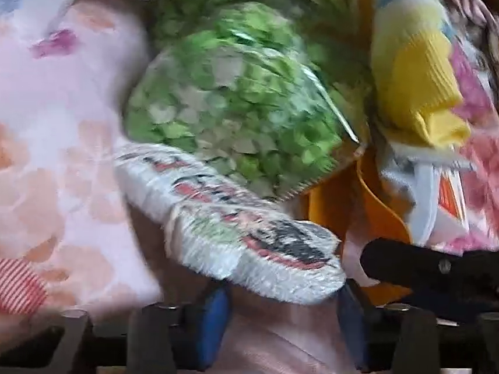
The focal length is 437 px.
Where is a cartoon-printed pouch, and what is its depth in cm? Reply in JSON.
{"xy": [231, 232], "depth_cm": 13.6}
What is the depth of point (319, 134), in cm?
19.4
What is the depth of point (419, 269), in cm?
16.4
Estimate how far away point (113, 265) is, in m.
0.128
